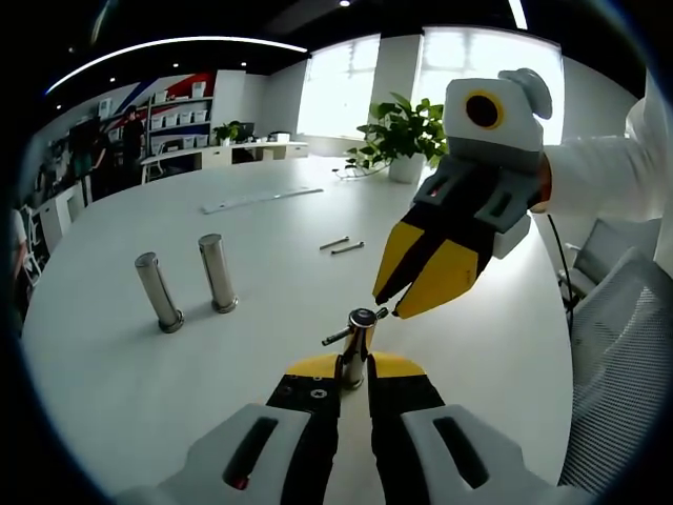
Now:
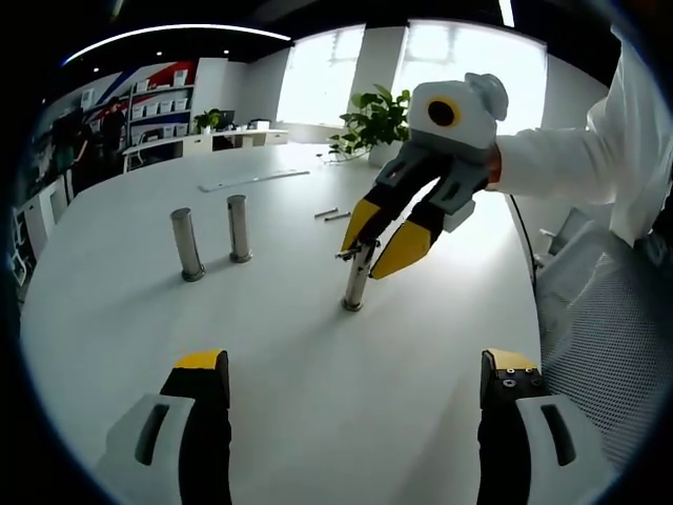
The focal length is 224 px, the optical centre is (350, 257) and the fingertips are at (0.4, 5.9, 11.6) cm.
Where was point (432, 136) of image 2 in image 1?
[473, 142]
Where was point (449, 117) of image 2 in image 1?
[492, 115]
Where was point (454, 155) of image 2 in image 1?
[500, 165]
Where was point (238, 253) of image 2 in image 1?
[219, 301]
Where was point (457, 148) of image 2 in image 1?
[504, 155]
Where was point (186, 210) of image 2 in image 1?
[151, 256]
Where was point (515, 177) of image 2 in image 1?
[565, 193]
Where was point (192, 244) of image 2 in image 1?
[162, 293]
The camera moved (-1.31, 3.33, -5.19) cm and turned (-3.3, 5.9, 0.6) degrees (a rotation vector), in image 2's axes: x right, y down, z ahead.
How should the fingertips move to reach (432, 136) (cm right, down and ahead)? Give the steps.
Match in image 1: (473, 142)
Lens distortion: too large to triangulate
Estimated depth ~ 16.1 cm
Right of the camera ~ 7.0 cm
Down from the camera ~ -10.3 cm
From the fingertips = (right, down, depth) - fingertips = (7.0, -10.3, 16.1) - (0.4, 5.9, 11.6) = (6.6, -16.2, 4.5) cm
Between the fingers? no
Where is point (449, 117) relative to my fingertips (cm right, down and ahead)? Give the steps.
Match in image 1: (492, 115)
Lens distortion: too large to triangulate
Estimated depth ~ 13.4 cm
Right of the camera ~ 7.6 cm
Down from the camera ~ -10.7 cm
From the fingertips = (right, down, depth) - fingertips = (7.6, -10.7, 13.4) - (0.4, 5.9, 11.6) = (7.2, -16.6, 1.8) cm
Between the fingers? no
